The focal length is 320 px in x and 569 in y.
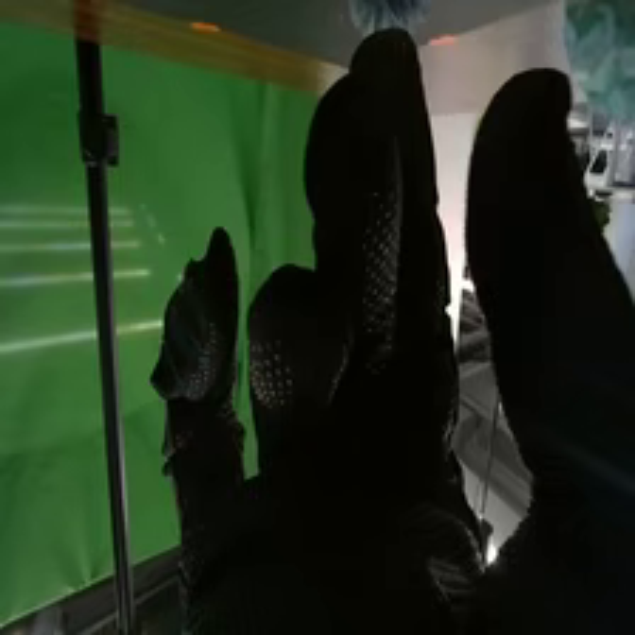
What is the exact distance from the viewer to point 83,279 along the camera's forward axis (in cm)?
108.0

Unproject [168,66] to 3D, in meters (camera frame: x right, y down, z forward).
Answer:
(-0.515, -0.475, 1.078)

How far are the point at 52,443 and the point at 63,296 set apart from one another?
0.981ft

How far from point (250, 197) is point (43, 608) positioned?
3.780 ft

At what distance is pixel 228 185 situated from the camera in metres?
1.24

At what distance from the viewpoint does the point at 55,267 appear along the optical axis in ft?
3.39

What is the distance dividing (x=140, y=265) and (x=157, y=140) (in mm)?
254

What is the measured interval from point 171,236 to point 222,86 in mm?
361

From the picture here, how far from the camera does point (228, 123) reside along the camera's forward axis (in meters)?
1.20

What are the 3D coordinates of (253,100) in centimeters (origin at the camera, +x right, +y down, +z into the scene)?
(-25.8, -46.6, 123.2)

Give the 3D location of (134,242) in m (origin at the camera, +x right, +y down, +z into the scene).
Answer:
(-0.650, -0.144, 1.112)

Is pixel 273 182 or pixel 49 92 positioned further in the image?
pixel 273 182

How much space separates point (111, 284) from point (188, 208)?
858mm

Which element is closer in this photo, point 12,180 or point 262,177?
point 12,180

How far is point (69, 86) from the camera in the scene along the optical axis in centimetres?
99.1

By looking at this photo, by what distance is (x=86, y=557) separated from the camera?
122.4 centimetres

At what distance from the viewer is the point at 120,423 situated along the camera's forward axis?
1.319 ft

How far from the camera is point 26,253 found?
989mm

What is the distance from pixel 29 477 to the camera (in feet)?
3.54

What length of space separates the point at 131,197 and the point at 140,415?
46.9 centimetres
